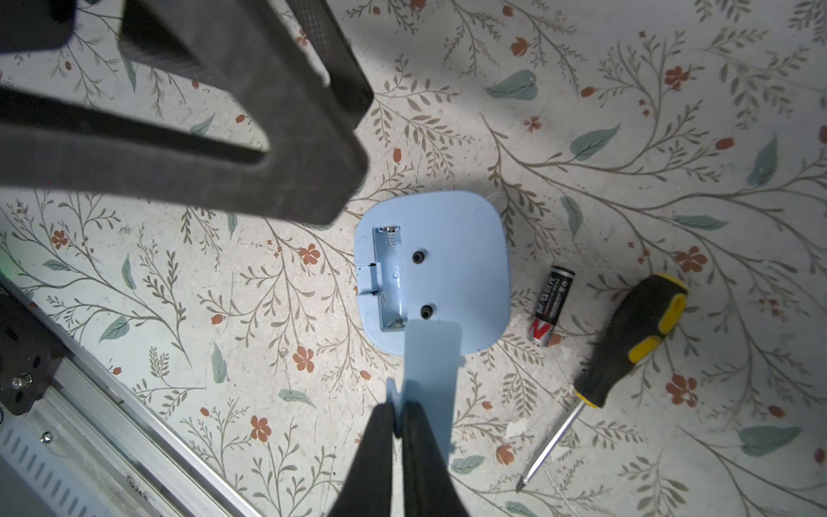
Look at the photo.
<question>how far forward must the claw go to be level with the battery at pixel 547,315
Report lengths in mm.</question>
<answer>Roughly 83mm ahead of the tips.</answer>
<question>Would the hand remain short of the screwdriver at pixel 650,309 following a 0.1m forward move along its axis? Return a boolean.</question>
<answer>false</answer>
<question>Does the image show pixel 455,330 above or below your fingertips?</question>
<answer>In the image, pixel 455,330 is above the fingertips.</answer>
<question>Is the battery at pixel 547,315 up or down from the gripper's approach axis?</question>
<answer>You'd move down.</answer>
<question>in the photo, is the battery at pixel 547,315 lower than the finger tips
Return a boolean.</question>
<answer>False.</answer>
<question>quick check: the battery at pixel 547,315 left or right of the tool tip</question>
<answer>Right, judging by the image.</answer>
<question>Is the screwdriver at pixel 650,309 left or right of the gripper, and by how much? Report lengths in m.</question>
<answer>I'd say 0.139m right.</answer>
